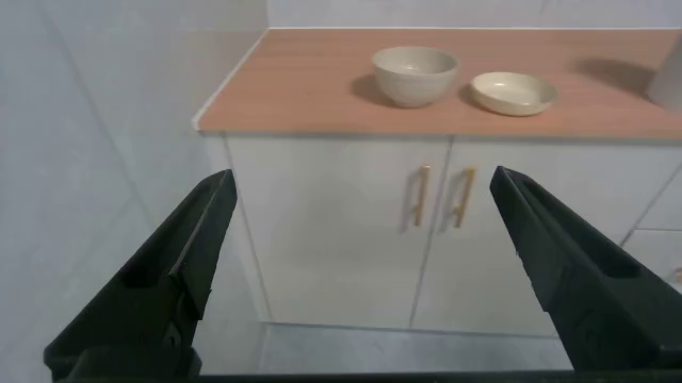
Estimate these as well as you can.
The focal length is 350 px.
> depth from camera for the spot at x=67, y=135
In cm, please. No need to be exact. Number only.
32
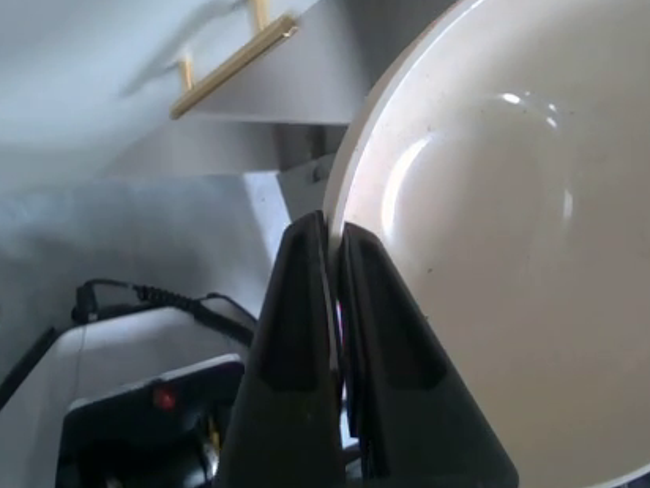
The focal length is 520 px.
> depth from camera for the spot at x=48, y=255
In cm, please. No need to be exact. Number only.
77
